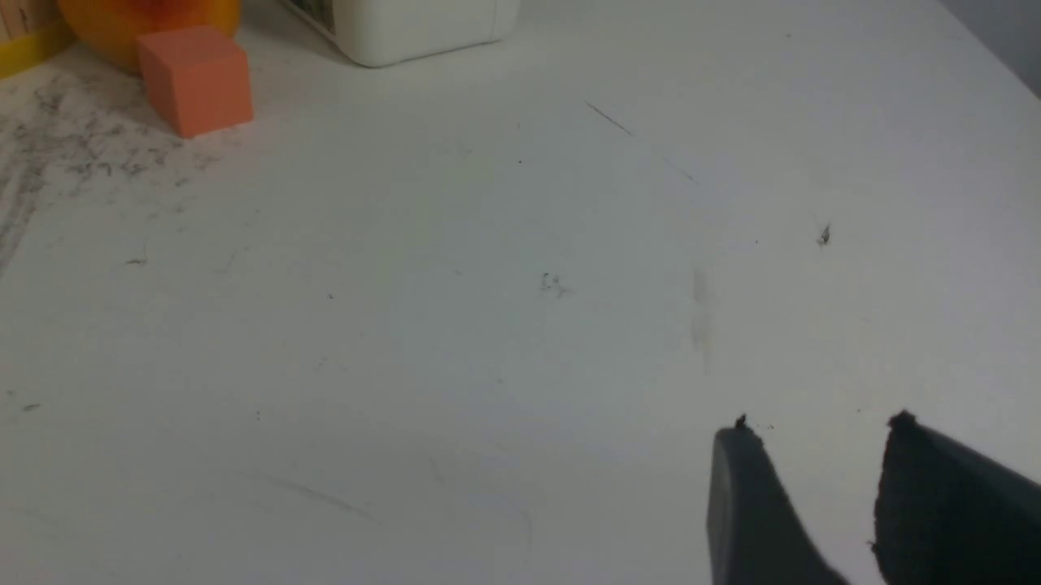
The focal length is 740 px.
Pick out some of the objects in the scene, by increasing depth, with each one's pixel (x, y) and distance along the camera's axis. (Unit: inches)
- orange cube: [196, 79]; 13.2 in
- yellow object: [27, 50]; 14.3 in

